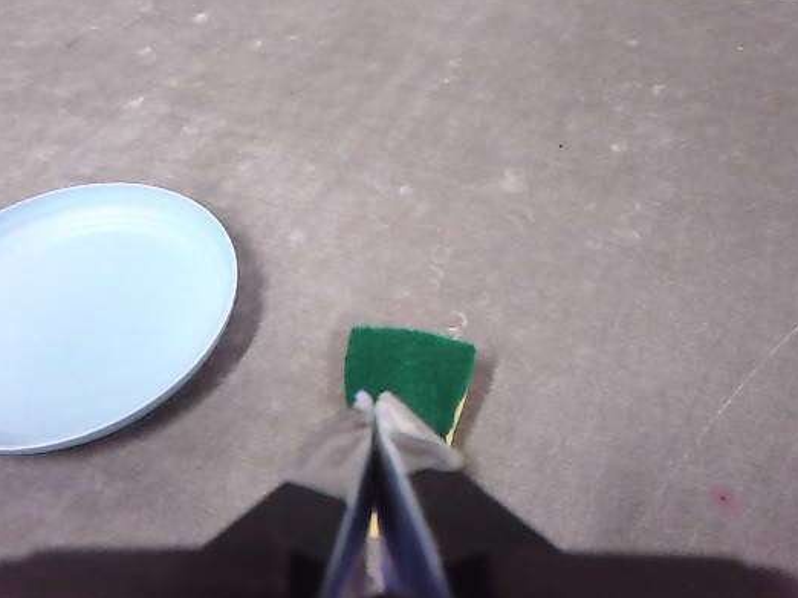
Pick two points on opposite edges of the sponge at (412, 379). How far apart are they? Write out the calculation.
Real size ≈ 6.4 cm
Edges: (344, 360), (466, 395)
Size in the image = √((466 − 344)² + (395 − 360)²) = 127 px
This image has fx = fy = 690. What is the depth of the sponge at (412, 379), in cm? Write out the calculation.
Distance = focal length × real size ÷ size in the image = 690 × 6.4 ÷ 127 = 34.8 cm
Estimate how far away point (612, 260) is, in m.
0.43
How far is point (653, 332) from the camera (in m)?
0.39
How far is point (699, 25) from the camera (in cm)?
60.3
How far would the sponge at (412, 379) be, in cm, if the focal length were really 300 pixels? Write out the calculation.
Distance = focal length × real size ÷ size in the image = 300 × 6.4 ÷ 127 = 15.1 cm
